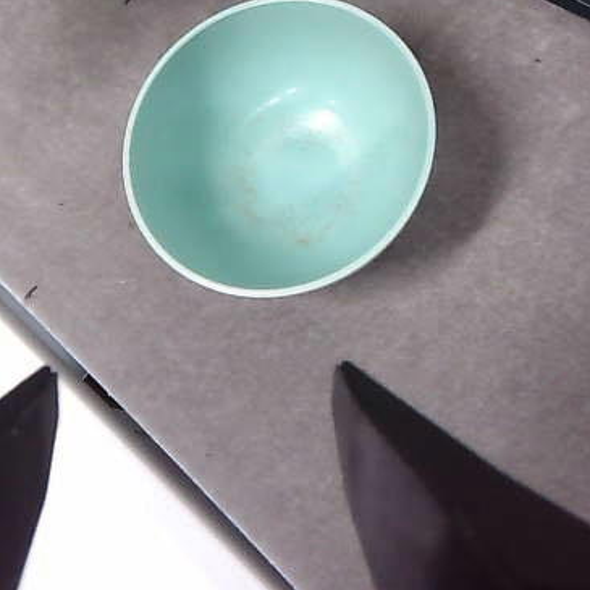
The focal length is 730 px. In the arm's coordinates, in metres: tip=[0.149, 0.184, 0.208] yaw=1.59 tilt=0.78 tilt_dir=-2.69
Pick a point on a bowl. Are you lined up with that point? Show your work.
Bowl: pixel (280, 144)
Going straight down, the gripper lands at: (373, 430)
Error right in the image: about -0.031 m
Error up in the image: about 0.124 m
Image right, in the arm's axes = (cos(yaw), sin(yaw)) = (cos(1.59), sin(1.59)) = (-0.019, 1.000)
Image up, in the arm's axes = (-sin(yaw), cos(yaw)) = (-1.000, -0.019)
Move = error right * image right + error up * image up = -0.031 * (-0.019, 1.000) + 0.124 * (-1.000, -0.019) = (-0.123, -0.033) m
Goal = tip + move = (0.149, 0.184) + (-0.123, -0.033) = (0.026, 0.151) m
Distance to move = sqrt((-0.123)^2 + (-0.033)^2) = 0.127 m
Lined up (within 0.02 m)? 0.127 >= 0.02, so no
